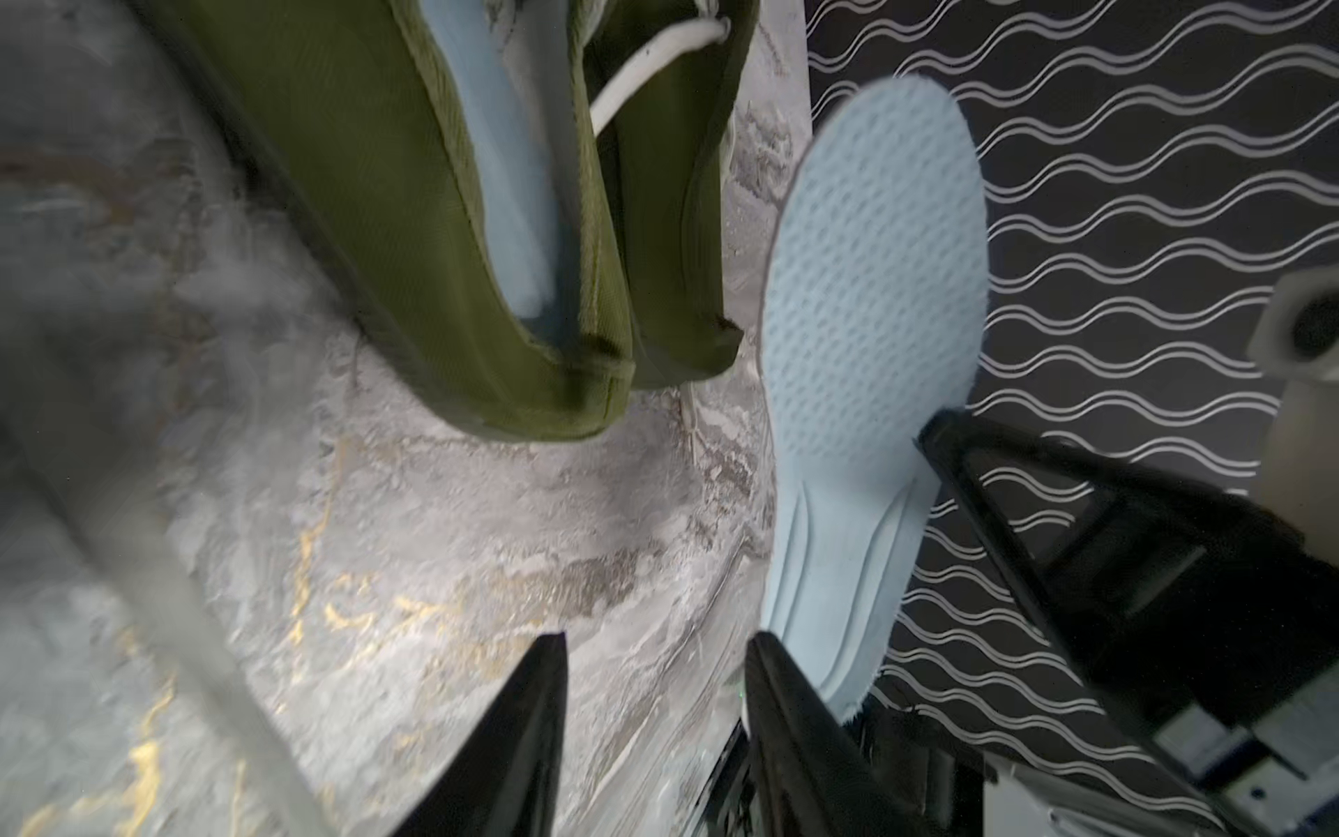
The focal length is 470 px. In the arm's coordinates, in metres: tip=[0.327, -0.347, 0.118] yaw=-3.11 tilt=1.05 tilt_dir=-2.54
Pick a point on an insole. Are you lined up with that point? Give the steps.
Insole: at (876, 271)
Where the gripper would land if lowered vertically: (394, 565)
Gap right in the picture ≈ 0.087 m
Gap up in the picture ≈ 0.090 m
Picture right, in the arm's axes = (cos(yaw), sin(yaw)) = (cos(-3.11), sin(-3.11)) = (-1.000, -0.032)
Picture up, in the arm's axes = (-sin(yaw), cos(yaw)) = (0.032, -1.000)
Move = gap right × picture right + gap up × picture up = 0.087 × (-1.000, -0.032) + 0.090 × (0.032, -1.000) = (-0.084, -0.093) m
Goal = tip + move = (0.327, -0.347) + (-0.084, -0.093) = (0.243, -0.440) m
Length of the move = √((-0.084)² + (-0.093)²) = 0.125 m
Lined up (within 0.02 m)? 0.125 ≥ 0.02, so no
